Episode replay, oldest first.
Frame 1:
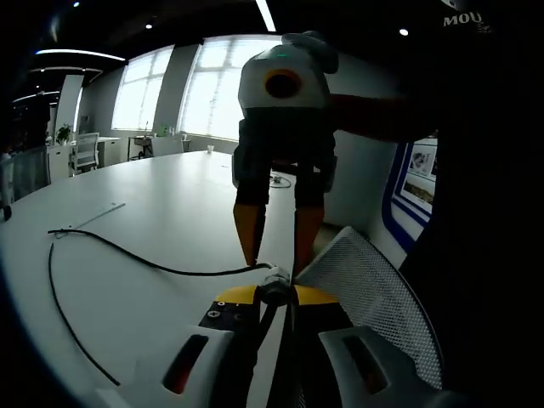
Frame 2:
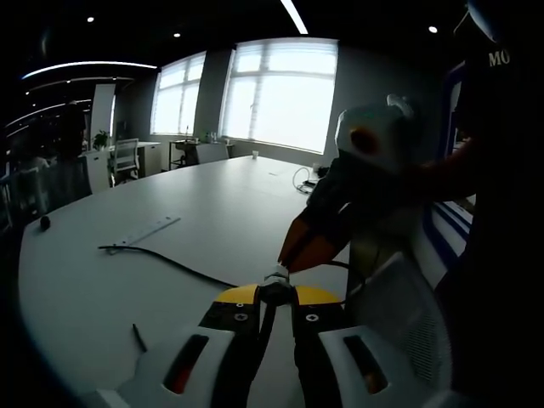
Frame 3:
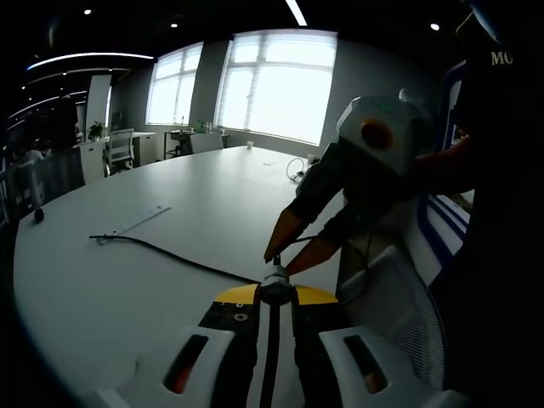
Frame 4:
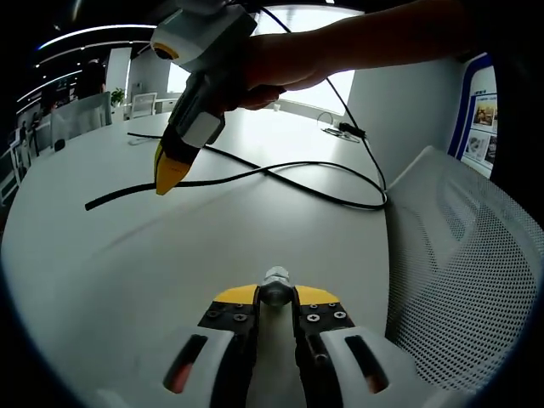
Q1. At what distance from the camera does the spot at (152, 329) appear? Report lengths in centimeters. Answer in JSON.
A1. {"result_cm": 7.9}

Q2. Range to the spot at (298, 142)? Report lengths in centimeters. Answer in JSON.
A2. {"result_cm": 59.5}

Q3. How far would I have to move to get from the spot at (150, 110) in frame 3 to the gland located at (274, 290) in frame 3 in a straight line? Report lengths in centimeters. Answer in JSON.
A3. {"result_cm": 504.4}

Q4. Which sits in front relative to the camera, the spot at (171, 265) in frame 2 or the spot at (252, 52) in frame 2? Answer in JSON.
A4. {"result": "spot at (171, 265) in frame 2"}

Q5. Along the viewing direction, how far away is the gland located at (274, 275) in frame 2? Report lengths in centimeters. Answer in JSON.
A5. {"result_cm": 12.2}

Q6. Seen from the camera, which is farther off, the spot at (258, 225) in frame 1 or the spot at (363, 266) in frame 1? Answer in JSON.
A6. {"result": "spot at (363, 266) in frame 1"}

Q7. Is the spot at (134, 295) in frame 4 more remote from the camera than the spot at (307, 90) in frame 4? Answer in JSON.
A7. {"result": false}

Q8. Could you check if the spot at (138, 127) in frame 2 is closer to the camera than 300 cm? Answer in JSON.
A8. {"result": false}

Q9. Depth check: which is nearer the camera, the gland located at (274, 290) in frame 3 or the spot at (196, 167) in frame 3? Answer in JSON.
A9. {"result": "gland located at (274, 290) in frame 3"}

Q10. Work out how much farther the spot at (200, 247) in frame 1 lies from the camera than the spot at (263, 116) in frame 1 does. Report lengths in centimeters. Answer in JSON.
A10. {"result_cm": 25.0}

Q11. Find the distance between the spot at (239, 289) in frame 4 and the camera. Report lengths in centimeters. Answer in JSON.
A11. {"result_cm": 10.0}

